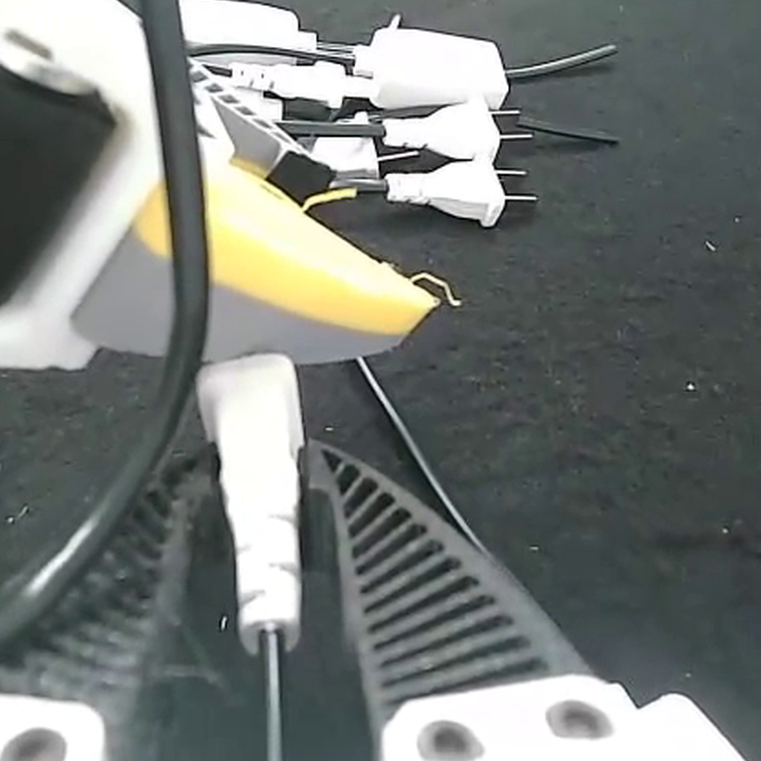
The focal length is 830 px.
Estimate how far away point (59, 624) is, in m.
0.087
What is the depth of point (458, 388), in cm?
23.3
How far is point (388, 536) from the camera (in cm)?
10.2
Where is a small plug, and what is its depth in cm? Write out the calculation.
Position in the image: (255, 419)
Edges: (243, 356), (277, 630)
Apparent size = sqrt((277 - 243)^2 + (630 - 356)^2) = 276 px
True size ≈ 3.9 cm
Depth = focal length * true size / apparent size = 830 * 3.9 / 276 = 11.7 cm
